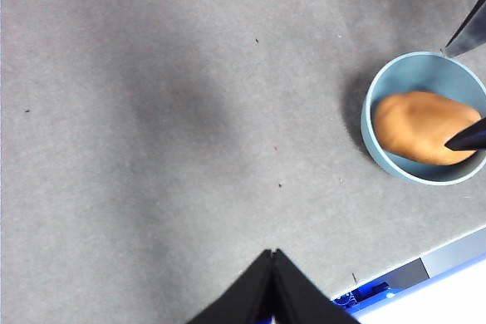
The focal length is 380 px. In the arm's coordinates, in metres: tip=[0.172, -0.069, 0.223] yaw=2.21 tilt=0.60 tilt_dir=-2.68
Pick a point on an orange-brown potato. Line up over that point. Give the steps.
Orange-brown potato: pixel (421, 126)
Where the gripper would land: (244, 274)
Offset right in the image ≈ 0.147 m
Offset up in the image ≈ 0.122 m
Image right, in the arm's axes = (cos(yaw), sin(yaw)) = (cos(2.21), sin(2.21)) = (-0.597, 0.803)
Image up, in the arm's axes = (-sin(yaw), cos(yaw)) = (-0.803, -0.597)
Move = offset right × image right + offset up × image up = 0.147 × (-0.597, 0.803) + 0.122 × (-0.803, -0.597) = (-0.186, 0.045) m
New position = tip + move = (0.172, -0.069) + (-0.186, 0.045) = (-0.014, -0.024) m
Distance to move = √((-0.186)² + 0.045²) = 0.191 m
Lined up before moving (within 0.02 m)? 0.191 ≥ 0.02, so no
